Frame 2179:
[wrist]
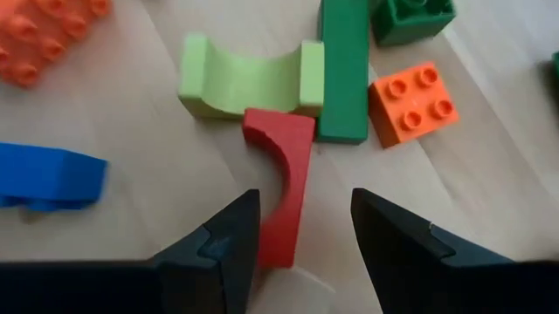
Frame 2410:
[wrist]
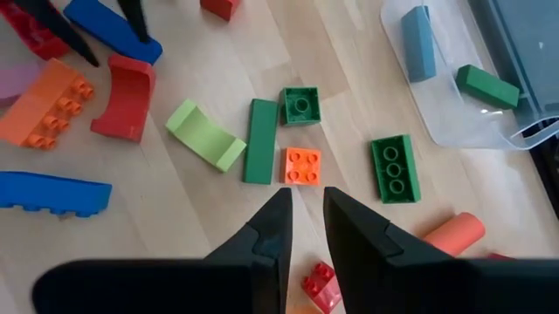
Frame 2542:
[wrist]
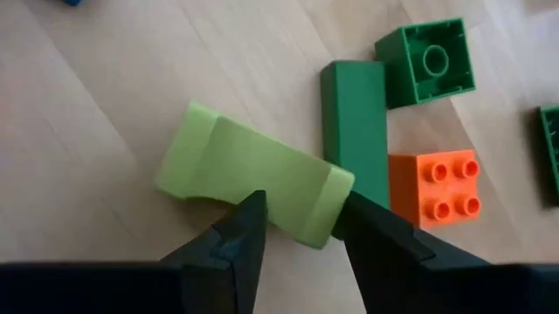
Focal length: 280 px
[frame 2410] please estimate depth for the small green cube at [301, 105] 261 millimeters
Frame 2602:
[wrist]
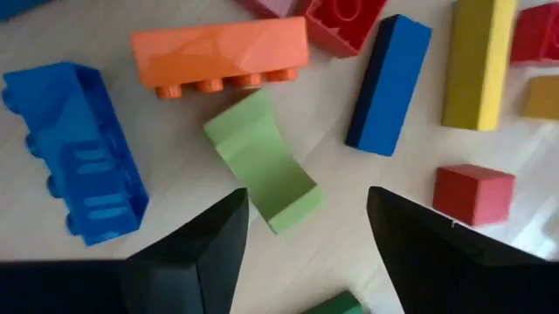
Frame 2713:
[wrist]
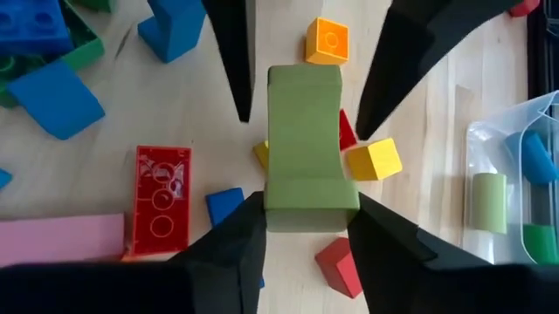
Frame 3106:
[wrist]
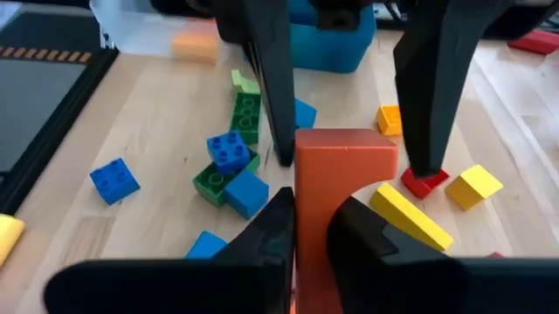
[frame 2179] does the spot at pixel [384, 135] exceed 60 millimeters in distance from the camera Yes
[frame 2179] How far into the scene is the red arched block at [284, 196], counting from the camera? 117 millimeters
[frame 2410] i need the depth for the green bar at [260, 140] 250 millimeters
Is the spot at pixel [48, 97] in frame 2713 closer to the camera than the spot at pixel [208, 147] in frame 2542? No
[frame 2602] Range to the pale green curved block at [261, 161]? 131 millimeters
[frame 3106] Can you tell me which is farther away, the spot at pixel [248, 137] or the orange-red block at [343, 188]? The spot at pixel [248, 137]
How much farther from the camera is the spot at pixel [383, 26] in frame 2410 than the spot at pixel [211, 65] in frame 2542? 191 millimeters
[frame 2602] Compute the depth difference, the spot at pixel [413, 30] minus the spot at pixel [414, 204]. 59 millimeters
